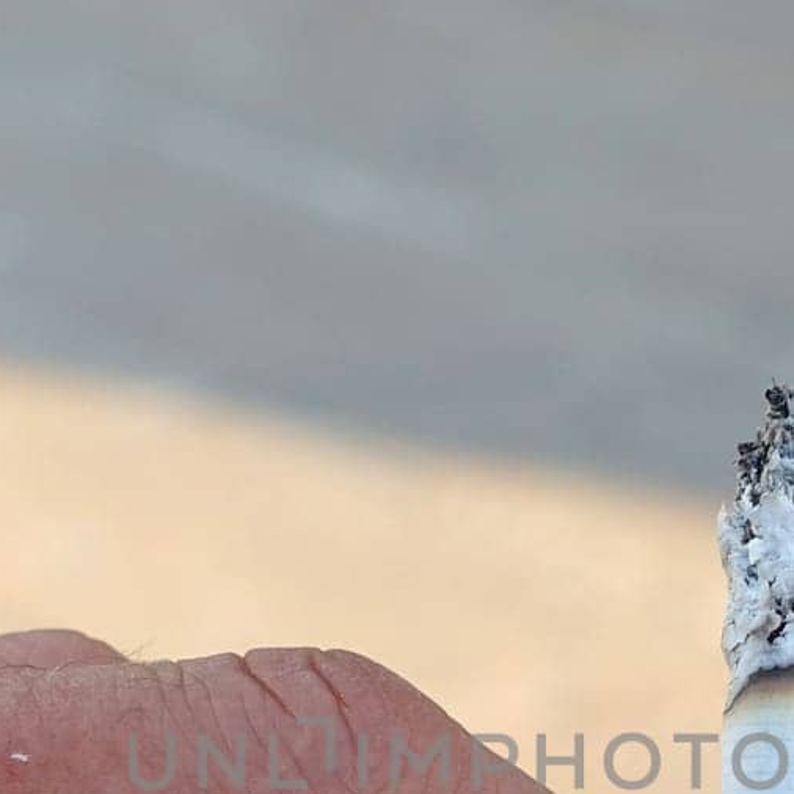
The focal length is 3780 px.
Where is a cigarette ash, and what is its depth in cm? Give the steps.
Pixel: (785, 551)
Edge pixels: (780, 672), (791, 388)
Size in the image = √((791 - 780)² + (672 - 388)²) = 284 px
True size ≈ 1.8 cm
Distance from the camera = focal length · true size / size in the image = 3780 · 1.8 / 284 = 24.0 cm
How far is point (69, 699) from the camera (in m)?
0.25
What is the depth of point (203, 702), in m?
0.26
